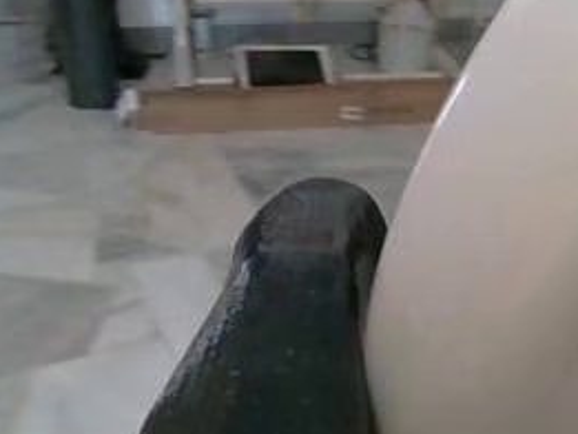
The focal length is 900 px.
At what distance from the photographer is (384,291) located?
64mm

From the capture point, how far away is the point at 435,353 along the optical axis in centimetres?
5.9

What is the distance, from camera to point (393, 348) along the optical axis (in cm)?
6.2

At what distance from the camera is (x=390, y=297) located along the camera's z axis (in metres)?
0.063

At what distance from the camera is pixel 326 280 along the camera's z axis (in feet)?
0.236
